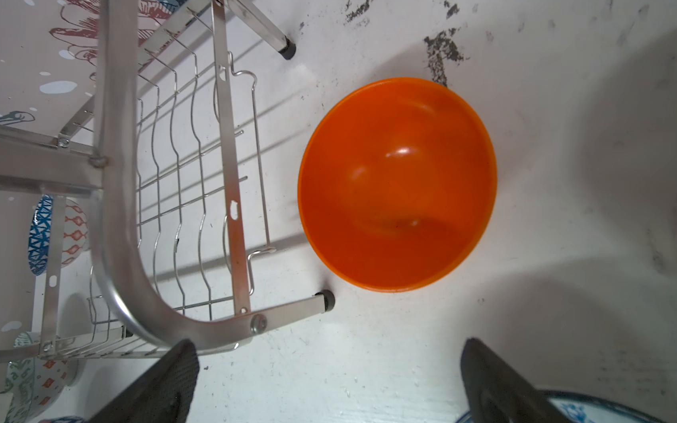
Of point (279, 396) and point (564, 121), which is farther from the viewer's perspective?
point (279, 396)

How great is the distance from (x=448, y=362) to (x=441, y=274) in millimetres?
80

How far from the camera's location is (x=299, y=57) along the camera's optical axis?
0.259 m

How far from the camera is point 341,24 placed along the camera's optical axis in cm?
24.0

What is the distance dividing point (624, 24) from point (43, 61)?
705mm

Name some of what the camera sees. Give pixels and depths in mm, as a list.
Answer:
- plain orange bowl (398,183): 186 mm

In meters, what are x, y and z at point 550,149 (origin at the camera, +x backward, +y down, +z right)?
(-0.162, -0.035, 0.126)

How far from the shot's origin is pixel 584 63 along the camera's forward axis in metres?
0.158

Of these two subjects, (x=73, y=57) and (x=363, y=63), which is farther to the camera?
(x=73, y=57)

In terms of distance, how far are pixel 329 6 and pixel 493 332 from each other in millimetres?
283

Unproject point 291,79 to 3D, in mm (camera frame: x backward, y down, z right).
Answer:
(-262, -124, -47)

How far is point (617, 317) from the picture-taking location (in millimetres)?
145

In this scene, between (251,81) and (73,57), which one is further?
(73,57)

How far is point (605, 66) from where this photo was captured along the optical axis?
15.3 centimetres

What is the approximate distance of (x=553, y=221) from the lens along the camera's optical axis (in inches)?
6.28

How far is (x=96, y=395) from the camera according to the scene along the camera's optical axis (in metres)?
0.382

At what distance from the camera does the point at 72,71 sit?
0.439 m

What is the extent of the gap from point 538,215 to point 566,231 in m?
0.015
